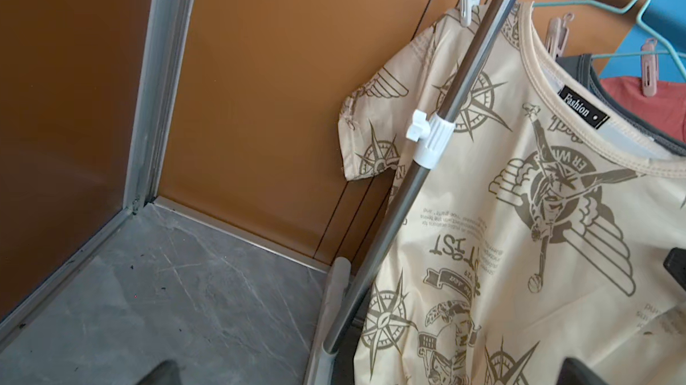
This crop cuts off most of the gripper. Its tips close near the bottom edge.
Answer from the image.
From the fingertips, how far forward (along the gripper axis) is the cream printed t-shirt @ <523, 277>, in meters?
Approximately 0.256 meters

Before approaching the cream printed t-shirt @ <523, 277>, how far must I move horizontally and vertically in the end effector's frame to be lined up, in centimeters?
16.4 centimeters to the right, 20.4 centimeters down

